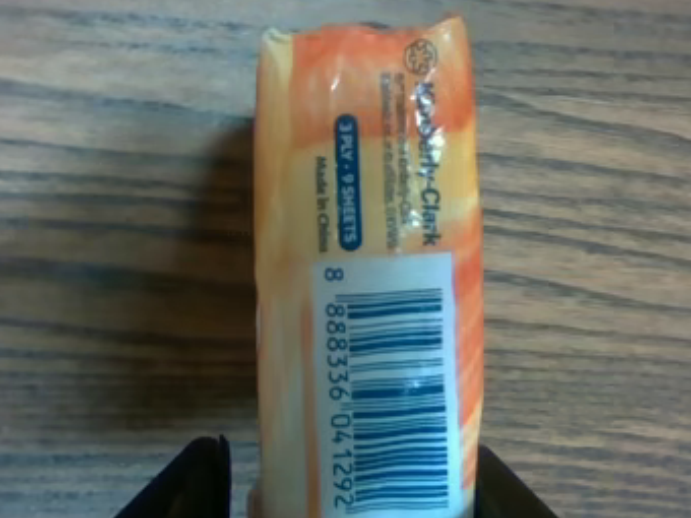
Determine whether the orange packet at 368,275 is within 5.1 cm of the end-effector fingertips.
yes

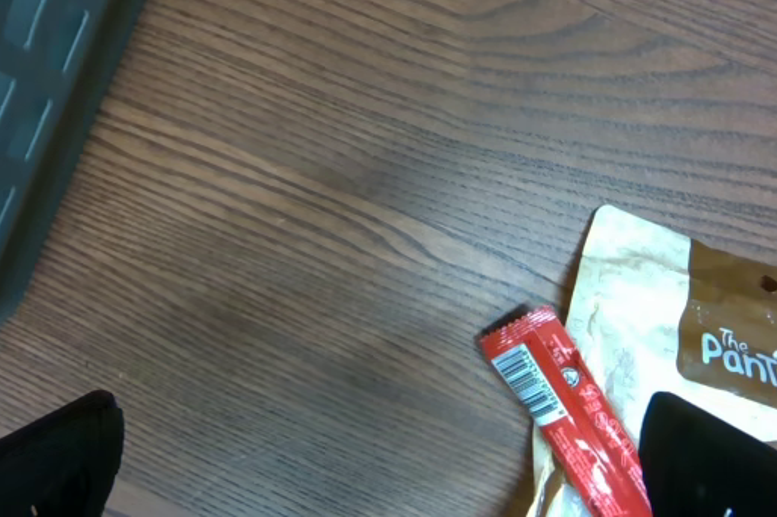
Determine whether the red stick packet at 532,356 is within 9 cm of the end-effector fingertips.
no

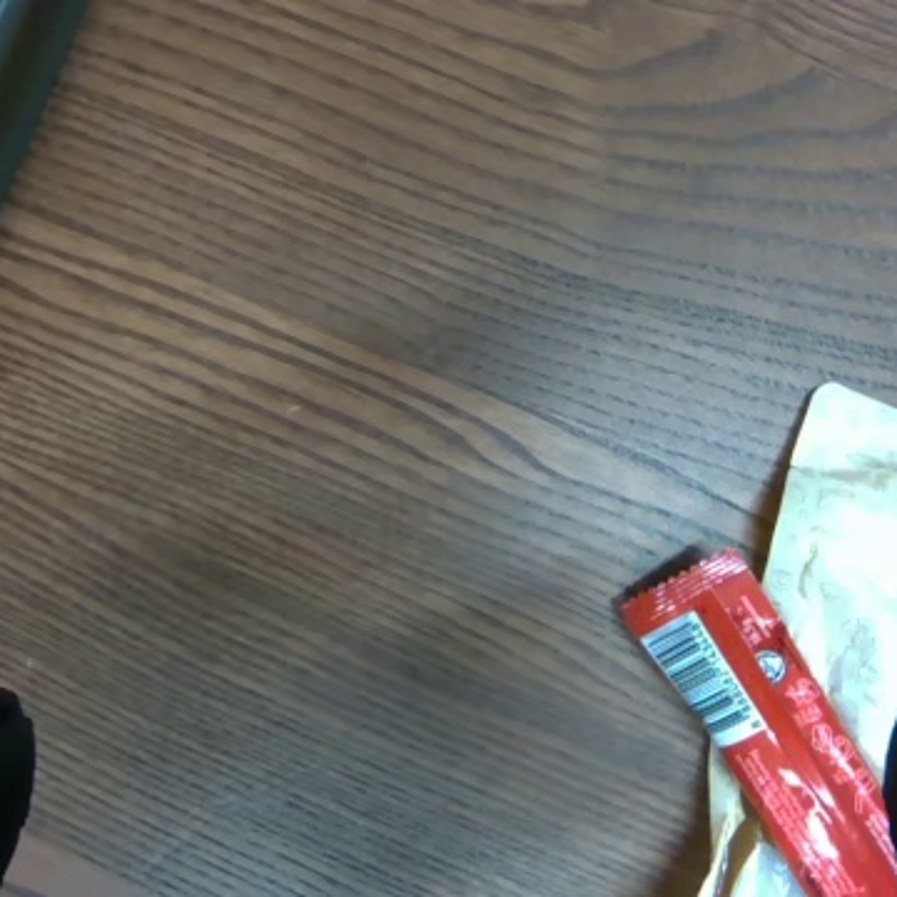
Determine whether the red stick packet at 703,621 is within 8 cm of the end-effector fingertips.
no

